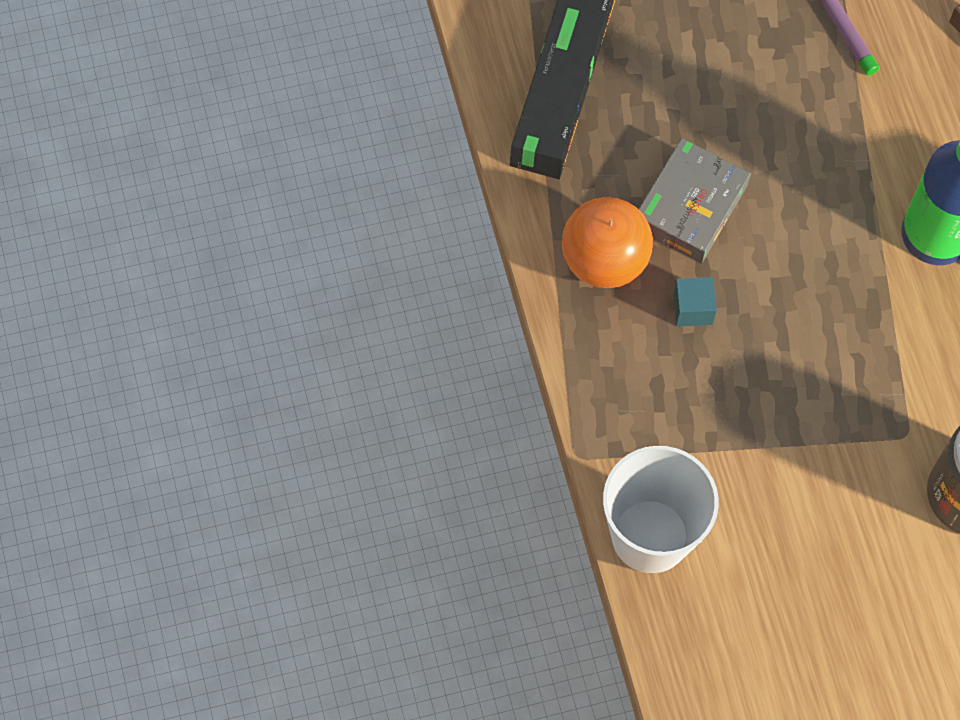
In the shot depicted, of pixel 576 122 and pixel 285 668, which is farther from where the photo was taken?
pixel 285 668

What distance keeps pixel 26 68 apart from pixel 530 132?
0.986 metres

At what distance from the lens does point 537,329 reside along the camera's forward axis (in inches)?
80.69

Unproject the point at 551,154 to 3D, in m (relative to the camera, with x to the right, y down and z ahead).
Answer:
(0.061, -0.176, 2.066)

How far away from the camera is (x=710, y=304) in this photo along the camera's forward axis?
6.653 feet

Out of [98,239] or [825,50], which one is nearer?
[825,50]

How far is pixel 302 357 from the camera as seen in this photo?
2.728 m

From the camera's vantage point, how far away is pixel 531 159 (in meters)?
2.081

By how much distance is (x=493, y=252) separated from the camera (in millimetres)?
2782

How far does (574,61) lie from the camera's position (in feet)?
6.891

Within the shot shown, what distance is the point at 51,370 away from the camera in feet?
8.907

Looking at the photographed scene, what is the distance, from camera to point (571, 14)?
211.8 cm

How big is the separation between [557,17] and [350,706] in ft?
2.760

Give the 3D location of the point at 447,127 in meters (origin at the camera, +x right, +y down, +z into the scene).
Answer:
(-0.038, -0.274, 2.841)

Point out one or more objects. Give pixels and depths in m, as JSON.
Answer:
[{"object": "block", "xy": [694, 301], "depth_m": 2.028}]

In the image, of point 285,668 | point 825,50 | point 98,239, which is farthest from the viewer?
point 98,239

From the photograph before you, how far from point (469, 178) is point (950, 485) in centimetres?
101.9

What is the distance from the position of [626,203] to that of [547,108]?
0.120m
